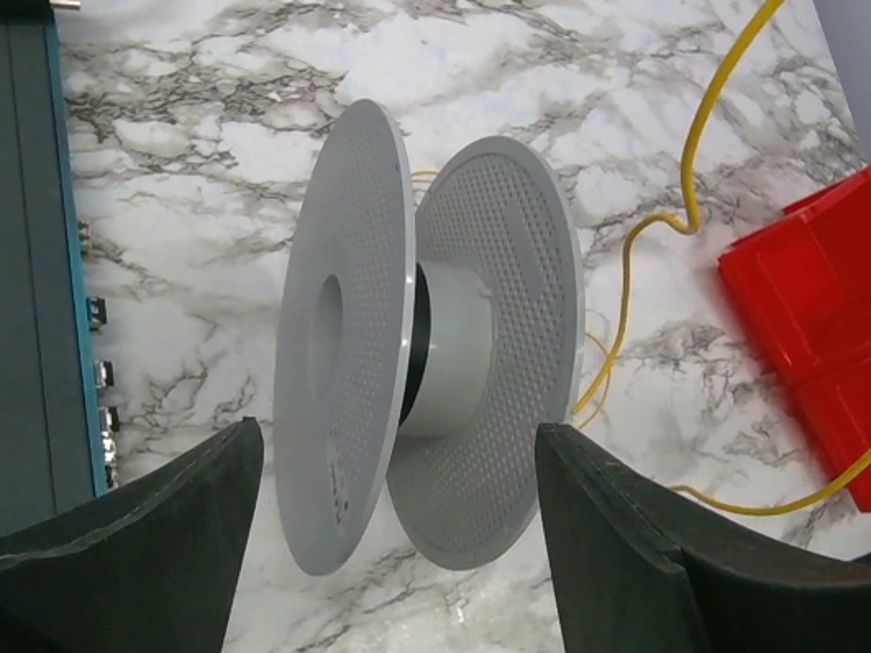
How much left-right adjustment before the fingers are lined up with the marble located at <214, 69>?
Left: 12.9 cm.

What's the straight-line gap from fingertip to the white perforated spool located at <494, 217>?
Approximately 15.6 cm.

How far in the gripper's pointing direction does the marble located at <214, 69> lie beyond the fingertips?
Approximately 31.4 cm.

